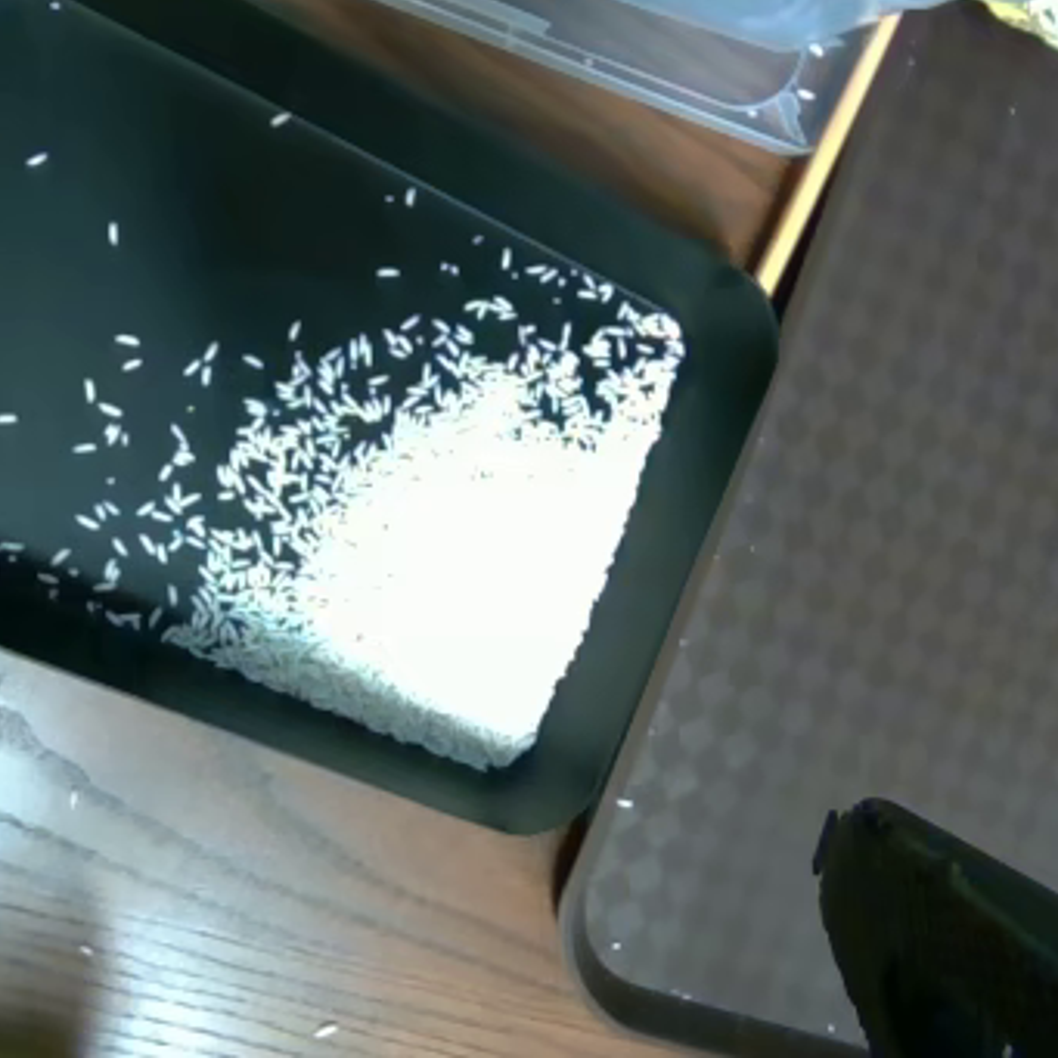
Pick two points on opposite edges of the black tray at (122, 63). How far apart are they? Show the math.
Physical span: about 20.3 cm
Edges: (109, 685), (360, 70)
Span in the image = sqrt((360 - 109)^2 + (685 - 70)^2) = 664 px
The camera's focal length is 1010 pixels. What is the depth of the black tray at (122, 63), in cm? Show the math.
Depth = focal length * physical span / span in the image = 1010 * 20.3 / 664 = 30.9 cm
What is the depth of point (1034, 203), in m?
0.374
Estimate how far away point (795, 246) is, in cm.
35.9
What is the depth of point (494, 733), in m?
0.342
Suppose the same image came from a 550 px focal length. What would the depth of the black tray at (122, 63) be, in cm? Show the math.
Depth = focal length * physical span / span in the image = 550 * 20.3 / 664 = 16.8 cm
